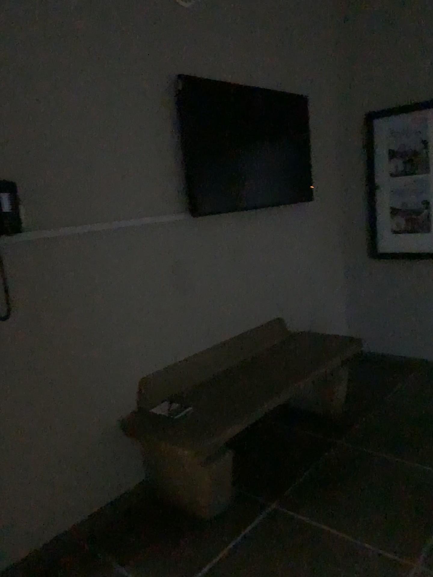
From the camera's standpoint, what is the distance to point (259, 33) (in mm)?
3096

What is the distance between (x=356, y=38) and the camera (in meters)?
3.63

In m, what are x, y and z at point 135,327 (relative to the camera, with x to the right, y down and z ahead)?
(-0.41, 0.23, 2.45)

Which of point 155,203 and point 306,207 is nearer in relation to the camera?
point 155,203

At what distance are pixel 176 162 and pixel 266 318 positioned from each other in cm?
127

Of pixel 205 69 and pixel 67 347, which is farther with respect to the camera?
pixel 205 69

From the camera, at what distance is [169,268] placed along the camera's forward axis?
103 inches

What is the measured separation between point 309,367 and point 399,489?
0.80 metres

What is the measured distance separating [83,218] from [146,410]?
99cm

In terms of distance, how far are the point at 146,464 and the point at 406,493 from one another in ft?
4.23

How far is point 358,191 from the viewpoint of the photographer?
3896mm

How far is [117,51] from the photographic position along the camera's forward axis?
2.27 metres

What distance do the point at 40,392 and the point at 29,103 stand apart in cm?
121

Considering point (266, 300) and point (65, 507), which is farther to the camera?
point (266, 300)

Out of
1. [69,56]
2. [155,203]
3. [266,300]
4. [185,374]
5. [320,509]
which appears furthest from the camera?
[266,300]

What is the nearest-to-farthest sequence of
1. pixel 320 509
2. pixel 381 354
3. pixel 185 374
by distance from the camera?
pixel 320 509
pixel 185 374
pixel 381 354

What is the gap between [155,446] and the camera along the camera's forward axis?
7.90ft

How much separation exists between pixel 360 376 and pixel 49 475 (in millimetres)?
2428

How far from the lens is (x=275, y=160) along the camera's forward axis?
3.15 m

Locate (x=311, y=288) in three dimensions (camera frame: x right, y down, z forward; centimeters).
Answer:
(75, 5, 374)

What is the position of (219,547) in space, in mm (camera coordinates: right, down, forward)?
(14, 1125, 2027)

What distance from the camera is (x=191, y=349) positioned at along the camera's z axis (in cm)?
277

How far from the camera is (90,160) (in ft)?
7.22
